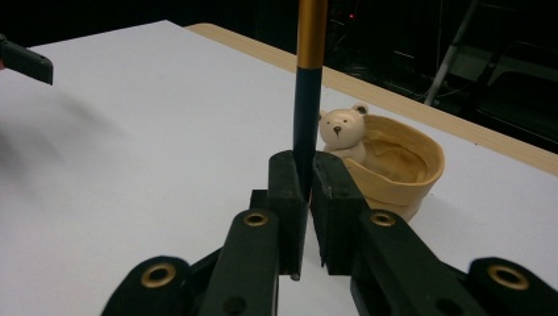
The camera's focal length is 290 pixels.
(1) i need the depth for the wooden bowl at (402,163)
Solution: Approximately 226 millimeters.
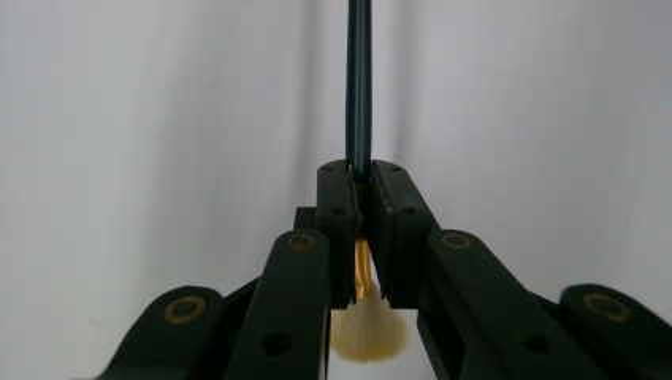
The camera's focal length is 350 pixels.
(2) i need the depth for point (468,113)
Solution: Approximately 154 millimeters.
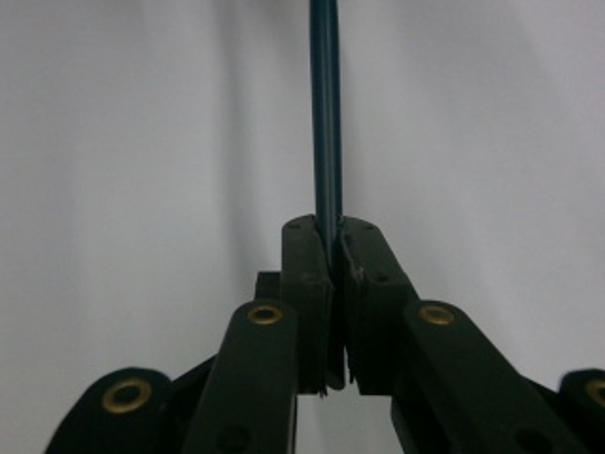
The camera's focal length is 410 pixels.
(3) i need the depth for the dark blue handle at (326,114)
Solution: Approximately 88 millimeters.
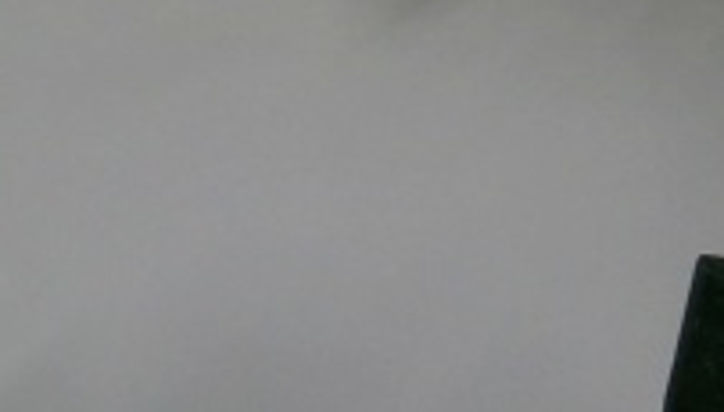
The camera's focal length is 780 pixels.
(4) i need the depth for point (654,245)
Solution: Approximately 210 millimeters.
